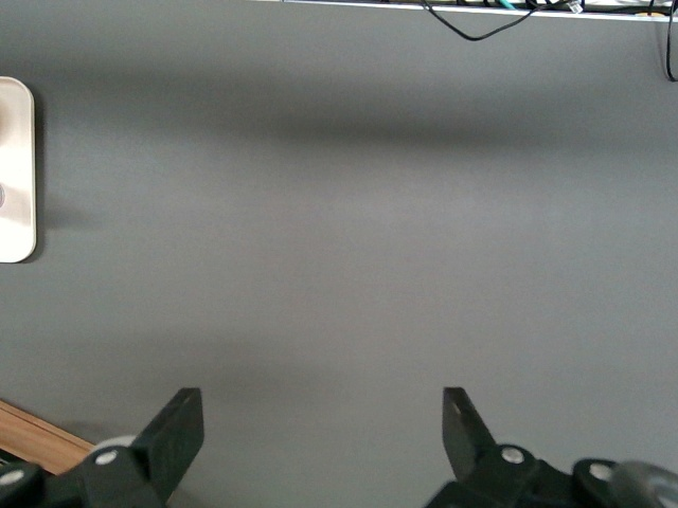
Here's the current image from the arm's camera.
### Looking at this photo, what's the depth of the spot at pixel [113, 129]?
58.5cm

### Looking at this photo, what's the depth of the spot at pixel [392, 121]?
59.6cm

### Looking at this photo, what's the depth of the spot at pixel [339, 101]?
59.3cm

